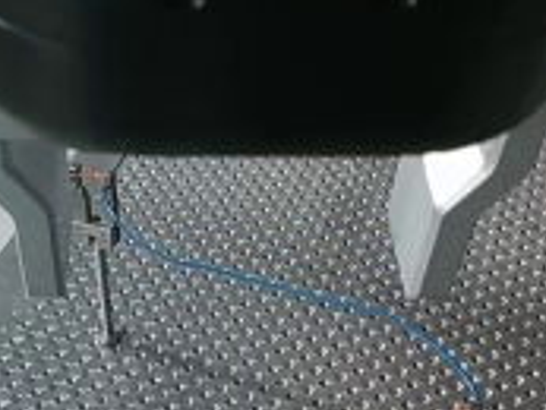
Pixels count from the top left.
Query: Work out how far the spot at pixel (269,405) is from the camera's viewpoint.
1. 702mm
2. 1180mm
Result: 1.
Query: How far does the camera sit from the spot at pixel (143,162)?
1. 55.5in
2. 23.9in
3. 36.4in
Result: 3.
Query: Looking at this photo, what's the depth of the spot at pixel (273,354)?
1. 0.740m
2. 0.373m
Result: 1.
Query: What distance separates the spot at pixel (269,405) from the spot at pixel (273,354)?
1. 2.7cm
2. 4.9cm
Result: 2.
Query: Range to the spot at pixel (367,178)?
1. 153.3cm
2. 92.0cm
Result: 2.
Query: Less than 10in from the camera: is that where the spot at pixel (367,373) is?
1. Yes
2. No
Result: 2.
